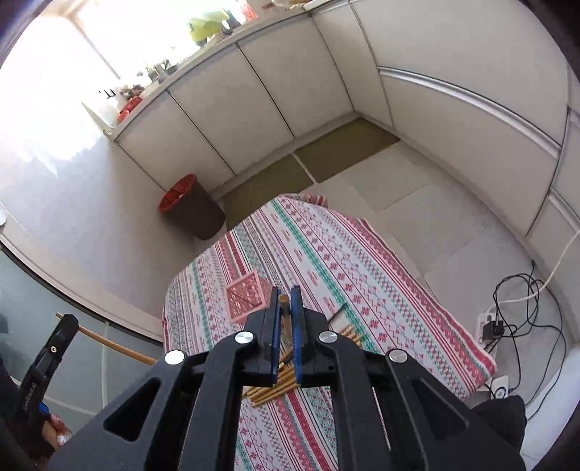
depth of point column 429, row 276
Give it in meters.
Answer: 0.564m.
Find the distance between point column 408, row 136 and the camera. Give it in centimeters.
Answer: 78.7cm, roughly.
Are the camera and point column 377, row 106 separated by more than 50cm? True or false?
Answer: true
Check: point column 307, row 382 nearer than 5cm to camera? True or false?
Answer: false
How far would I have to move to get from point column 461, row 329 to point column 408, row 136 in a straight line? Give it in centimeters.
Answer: approx 82.4cm
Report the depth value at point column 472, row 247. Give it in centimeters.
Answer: I'd estimate 52.4cm.
